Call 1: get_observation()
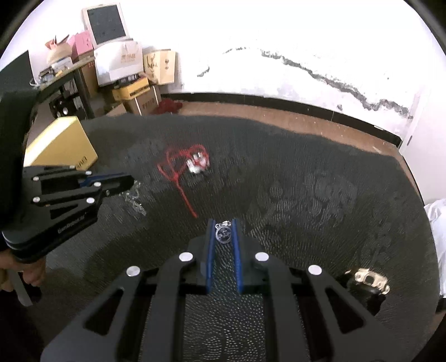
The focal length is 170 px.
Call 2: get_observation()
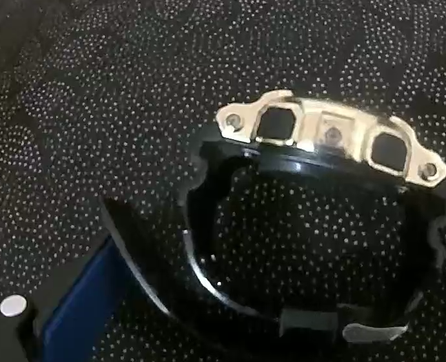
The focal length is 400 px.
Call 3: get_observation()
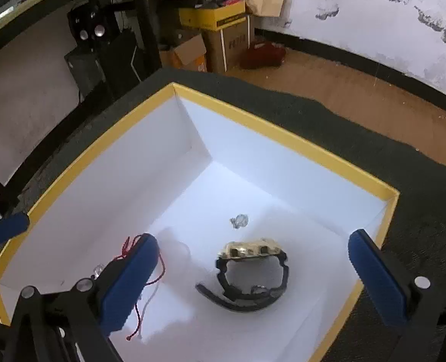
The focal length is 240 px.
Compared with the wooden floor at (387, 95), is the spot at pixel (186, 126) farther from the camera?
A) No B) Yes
A
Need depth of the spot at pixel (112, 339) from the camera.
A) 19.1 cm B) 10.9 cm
A
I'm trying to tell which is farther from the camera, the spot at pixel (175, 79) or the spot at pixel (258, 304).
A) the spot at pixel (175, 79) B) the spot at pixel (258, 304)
A
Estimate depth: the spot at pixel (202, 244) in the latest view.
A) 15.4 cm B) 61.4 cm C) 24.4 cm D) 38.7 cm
C
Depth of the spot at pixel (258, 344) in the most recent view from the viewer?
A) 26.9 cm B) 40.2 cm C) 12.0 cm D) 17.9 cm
D
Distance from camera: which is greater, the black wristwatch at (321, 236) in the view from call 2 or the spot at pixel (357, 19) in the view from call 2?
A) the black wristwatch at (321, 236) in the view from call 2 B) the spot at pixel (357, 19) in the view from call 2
B
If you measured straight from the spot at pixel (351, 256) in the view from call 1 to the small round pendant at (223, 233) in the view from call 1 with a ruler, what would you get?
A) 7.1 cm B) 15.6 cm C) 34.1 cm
B
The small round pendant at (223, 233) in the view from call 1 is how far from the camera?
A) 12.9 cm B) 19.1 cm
A
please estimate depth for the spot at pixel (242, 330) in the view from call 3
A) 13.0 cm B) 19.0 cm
B
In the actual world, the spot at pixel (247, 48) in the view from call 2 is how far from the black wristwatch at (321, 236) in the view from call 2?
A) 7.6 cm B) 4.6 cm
A
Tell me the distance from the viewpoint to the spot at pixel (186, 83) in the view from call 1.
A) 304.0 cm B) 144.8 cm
B
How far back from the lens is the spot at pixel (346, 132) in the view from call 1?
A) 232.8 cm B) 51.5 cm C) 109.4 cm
C
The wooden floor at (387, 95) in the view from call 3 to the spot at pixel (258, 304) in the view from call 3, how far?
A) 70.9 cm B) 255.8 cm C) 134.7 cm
C
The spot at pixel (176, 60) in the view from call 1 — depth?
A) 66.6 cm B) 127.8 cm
B
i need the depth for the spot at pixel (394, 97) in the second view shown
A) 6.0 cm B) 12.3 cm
B
